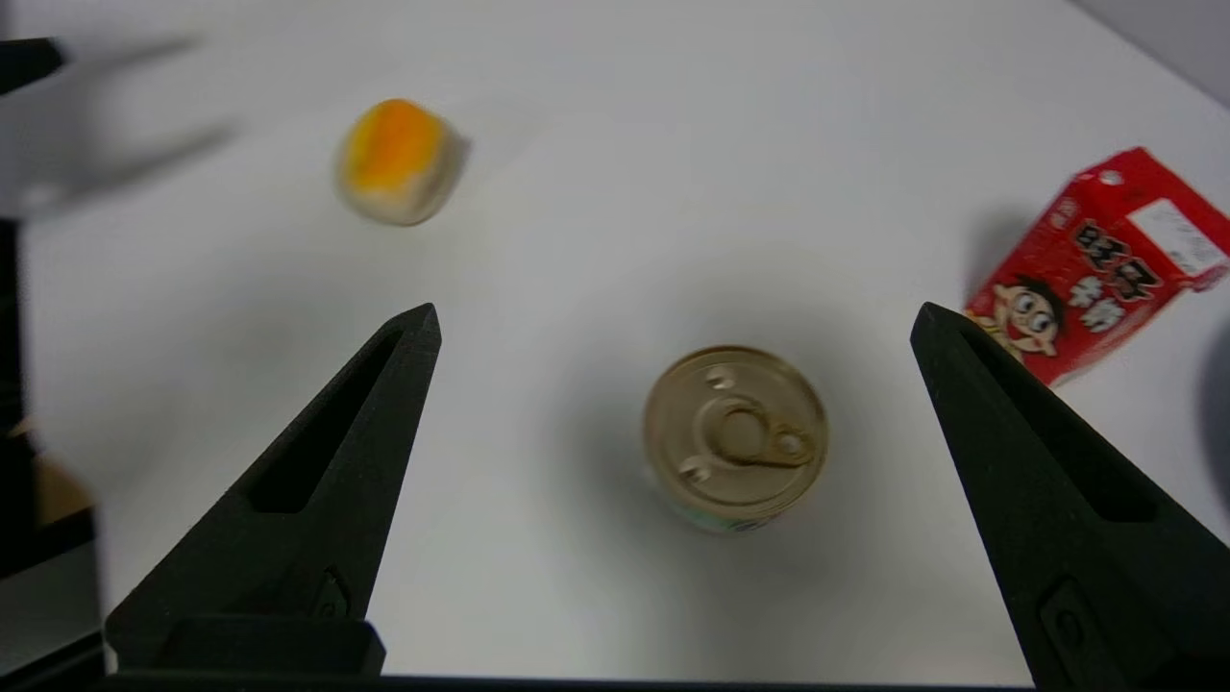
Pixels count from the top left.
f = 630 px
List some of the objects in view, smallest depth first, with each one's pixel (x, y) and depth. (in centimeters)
red snack box: [1126, 235]; 19.6 cm
metal tin can: [734, 436]; 22.3 cm
yellow and white object: [398, 163]; 29.4 cm

